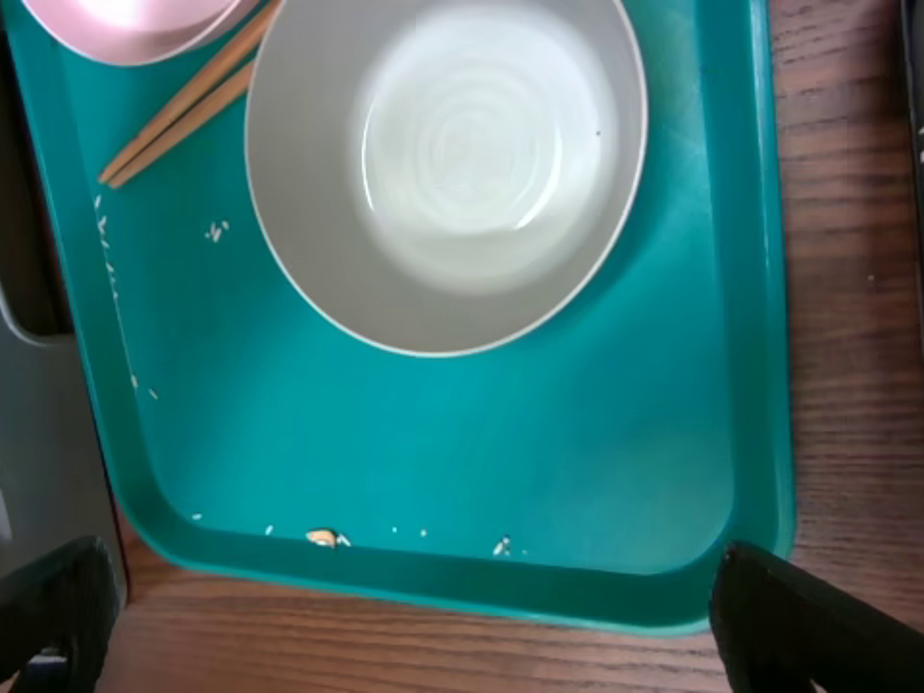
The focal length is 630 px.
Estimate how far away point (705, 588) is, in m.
0.20
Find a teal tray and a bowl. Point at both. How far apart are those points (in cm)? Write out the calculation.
Teal tray: pixel (590, 441), depth ≈ 21.5 cm
Bowl: pixel (447, 122), depth ≈ 21.2 cm
Gap across the image ≈ 12.0 cm
Depth gap = 21.5 - 21.2 = 0.3 cm
Total distance = sqrt(gap across the image^2 + depth gap^2) = sqrt(12.0^2 + 0.3^2) = 12.0 cm
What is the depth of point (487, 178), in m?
0.21
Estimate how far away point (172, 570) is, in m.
0.34
